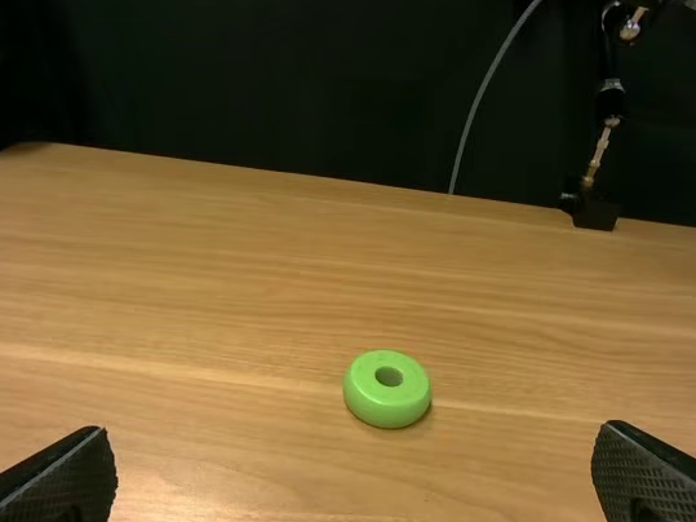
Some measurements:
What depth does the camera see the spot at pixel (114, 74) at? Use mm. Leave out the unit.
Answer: 674
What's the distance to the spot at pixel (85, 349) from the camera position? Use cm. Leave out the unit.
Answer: 31
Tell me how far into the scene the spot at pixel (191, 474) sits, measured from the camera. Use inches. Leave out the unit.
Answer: 10
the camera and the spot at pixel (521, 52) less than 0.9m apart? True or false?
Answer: True
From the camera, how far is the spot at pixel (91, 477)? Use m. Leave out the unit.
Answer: 0.07
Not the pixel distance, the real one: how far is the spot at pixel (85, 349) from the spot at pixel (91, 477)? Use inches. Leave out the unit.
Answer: 11
